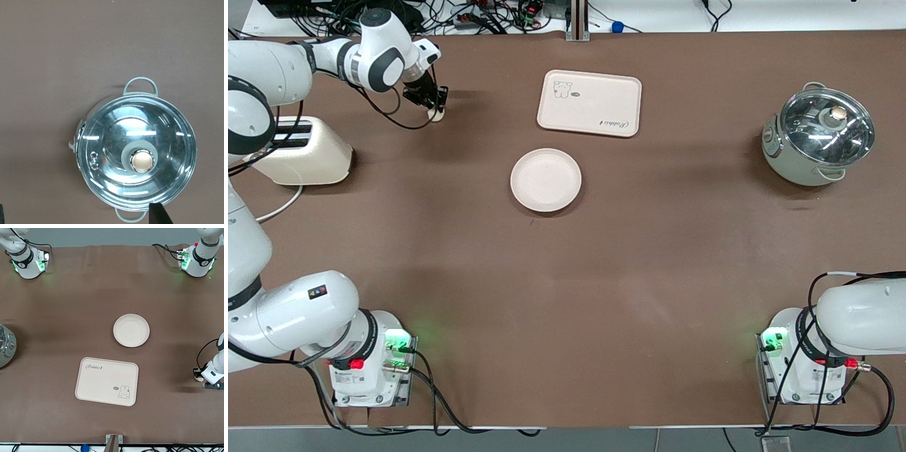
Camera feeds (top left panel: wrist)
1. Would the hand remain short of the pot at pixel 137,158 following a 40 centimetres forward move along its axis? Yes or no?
no
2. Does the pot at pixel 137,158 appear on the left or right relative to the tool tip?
Right, no doubt.
